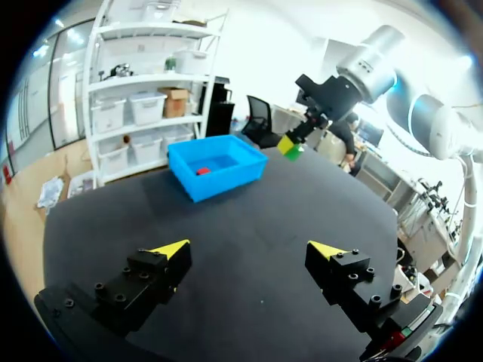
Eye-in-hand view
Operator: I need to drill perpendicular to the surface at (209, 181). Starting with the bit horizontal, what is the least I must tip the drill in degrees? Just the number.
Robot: 4
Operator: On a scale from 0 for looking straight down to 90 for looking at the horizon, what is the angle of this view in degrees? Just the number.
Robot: 55
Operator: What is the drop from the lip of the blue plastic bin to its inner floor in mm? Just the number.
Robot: 67
